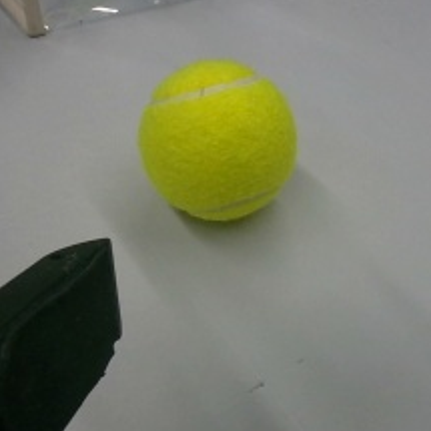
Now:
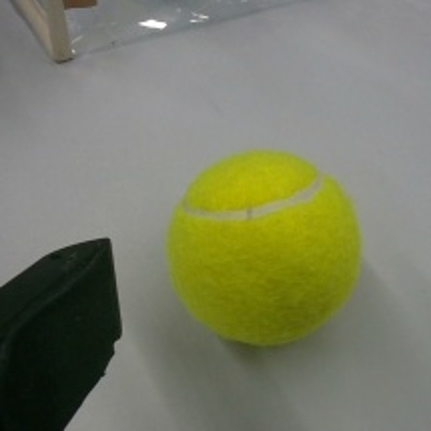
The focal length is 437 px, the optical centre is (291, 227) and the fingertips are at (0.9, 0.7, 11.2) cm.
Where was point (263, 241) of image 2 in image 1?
[213, 110]
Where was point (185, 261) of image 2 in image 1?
[153, 138]
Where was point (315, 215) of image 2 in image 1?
[253, 94]
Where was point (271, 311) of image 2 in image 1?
[225, 169]
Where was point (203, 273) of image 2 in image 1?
[168, 144]
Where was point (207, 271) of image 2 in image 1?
[171, 141]
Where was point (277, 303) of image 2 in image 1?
[229, 161]
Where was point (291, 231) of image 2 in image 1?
[235, 103]
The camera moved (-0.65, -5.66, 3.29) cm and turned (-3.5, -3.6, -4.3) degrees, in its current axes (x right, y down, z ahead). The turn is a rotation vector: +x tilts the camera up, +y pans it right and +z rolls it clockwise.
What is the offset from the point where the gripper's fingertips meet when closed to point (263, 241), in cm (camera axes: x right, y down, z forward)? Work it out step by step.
In image 1: (213, 110)
Lens distortion: small
Corrected for the turn = (213, 110) rotated by (3.5, 3.6, 4.3) degrees = (250, 77)
Shift in y = 77 - 241 = -164 px
Pixels from centre = 77 - 227 = -150 px
Depth = (focal length * move down - pixels from centre * move ahead) / shift = (437 * (-5.66) - (-150) * 3.29) / (-164) = (-2473.42 - (-493.5)) / (-164) = -1979.92 / (-164) = 12.1 cm
Right of the camera = (x - centre x) * depth / focal length = (263 - 291) * 12.1 / 437 = -0.8 cm
Down from the camera = (y - centre y) * depth / focal length = (241 - 227) * 12.1 / 437 = 0.4 cm
Offset = (right, down, depth) - fingertips = (-0.8, 0.4, 12.1) - (0.9, 0.7, 11.2) = (-1.7, -0.3, 0.9) cm
Between the fingers? maybe
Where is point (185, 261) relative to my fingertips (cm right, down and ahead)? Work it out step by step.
In image 1: (153, 138)
Lens distortion: small
Corrected for the turn = (153, 138) rotated by (3.5, 3.6, 4.3) degrees = (189, 103)
Shift in y = 103 - 261 = -158 px
Pixels from centre = 103 - 227 = -124 px
Depth = (focal length * move down - pixels from centre * move ahead) / shift = (437 * (-5.66) - (-124) * 3.29) / (-158) = (-2473.42 - (-407.96)) / (-158) = -2065.46 / (-158) = 13.1 cm
Right of the camera = (x - centre x) * depth / focal length = (185 - 291) * 13.1 / 437 = -3.2 cm
Down from the camera = (y - centre y) * depth / focal length = (261 - 227) * 13.1 / 437 = 1.0 cm
Offset = (right, down, depth) - fingertips = (-3.2, 1.0, 13.1) - (0.9, 0.7, 11.2) = (-4.1, 0.3, 1.9) cm
Between the fingers? no
